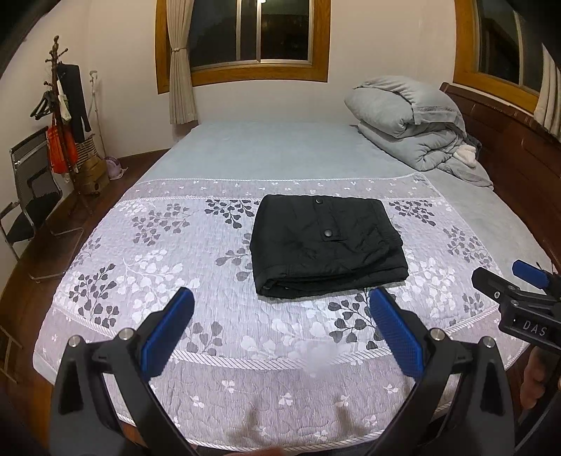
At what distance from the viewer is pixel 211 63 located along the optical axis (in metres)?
1.565

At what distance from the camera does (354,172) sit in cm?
86.3

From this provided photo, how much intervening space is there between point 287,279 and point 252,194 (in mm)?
414

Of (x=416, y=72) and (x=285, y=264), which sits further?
(x=416, y=72)

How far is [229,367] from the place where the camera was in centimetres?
28.4

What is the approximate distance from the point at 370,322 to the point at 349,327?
0.141 ft

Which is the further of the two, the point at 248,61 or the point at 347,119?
the point at 347,119

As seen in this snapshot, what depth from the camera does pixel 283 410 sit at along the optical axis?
0.235 m

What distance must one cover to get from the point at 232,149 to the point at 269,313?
36.02 inches

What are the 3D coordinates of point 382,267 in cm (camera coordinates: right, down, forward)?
(19.8, 7.3, 39.4)

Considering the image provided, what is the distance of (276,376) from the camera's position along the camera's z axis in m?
0.278

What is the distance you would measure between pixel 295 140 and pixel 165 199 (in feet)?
2.601

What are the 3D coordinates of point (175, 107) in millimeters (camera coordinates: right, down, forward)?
(-1021, -1174, 1614)

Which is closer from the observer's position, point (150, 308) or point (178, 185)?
point (150, 308)

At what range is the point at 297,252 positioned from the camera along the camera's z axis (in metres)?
0.383

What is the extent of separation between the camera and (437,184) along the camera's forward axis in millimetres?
795

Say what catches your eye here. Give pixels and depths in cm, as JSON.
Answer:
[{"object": "black pants", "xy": [328, 246], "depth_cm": 40.4}, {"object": "floral bedspread", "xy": [140, 281], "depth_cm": 39.0}]

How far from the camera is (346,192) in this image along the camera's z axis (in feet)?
2.405
